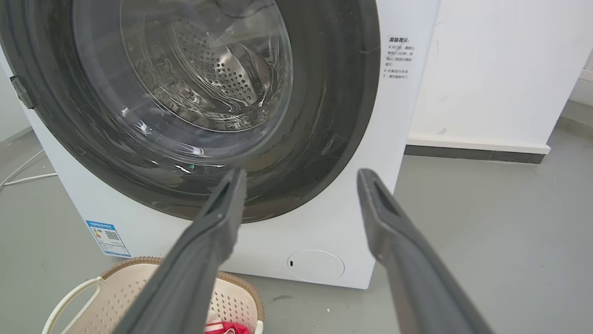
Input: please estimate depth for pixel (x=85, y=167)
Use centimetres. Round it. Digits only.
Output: 46
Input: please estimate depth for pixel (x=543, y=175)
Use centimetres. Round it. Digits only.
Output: 95
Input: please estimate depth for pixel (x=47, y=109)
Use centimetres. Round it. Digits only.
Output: 41
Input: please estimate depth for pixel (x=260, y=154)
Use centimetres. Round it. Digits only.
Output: 42
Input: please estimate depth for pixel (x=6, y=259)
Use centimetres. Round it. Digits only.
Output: 70
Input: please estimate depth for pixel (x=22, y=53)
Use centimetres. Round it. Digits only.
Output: 37
